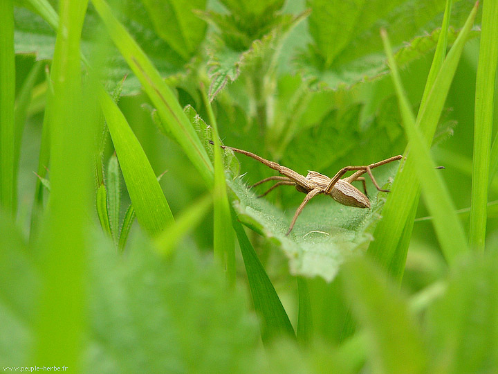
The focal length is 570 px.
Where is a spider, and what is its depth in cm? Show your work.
Pixel: (321, 182)
Opposite edges: (209, 142), (388, 190)
Apparent size = sqrt((388 - 209)**2 + (190 - 142)**2) = 185 px
True size ~ 3.5 cm
Distance from the camera = focal length * true size / apparent size = 570 * 3.5 / 185 = 10.8 cm
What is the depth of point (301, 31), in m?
0.15
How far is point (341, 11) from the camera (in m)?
0.12
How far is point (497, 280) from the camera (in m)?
0.06
